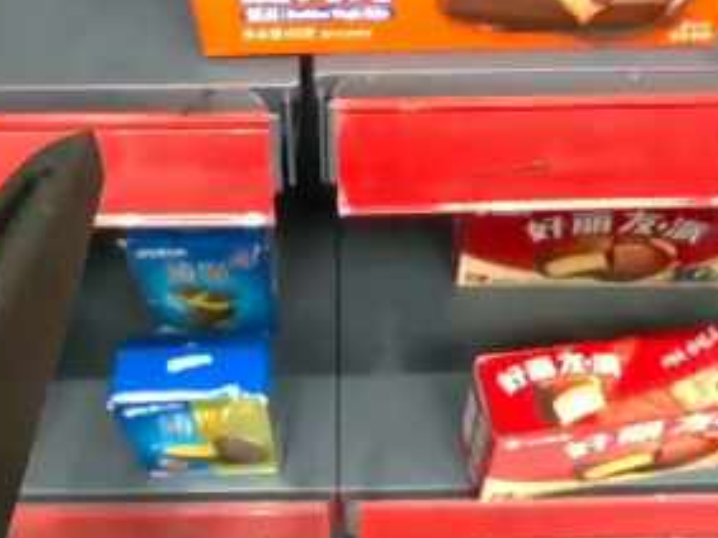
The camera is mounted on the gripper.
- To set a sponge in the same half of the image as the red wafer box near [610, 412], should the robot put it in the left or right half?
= right
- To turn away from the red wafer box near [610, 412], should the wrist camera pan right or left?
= left
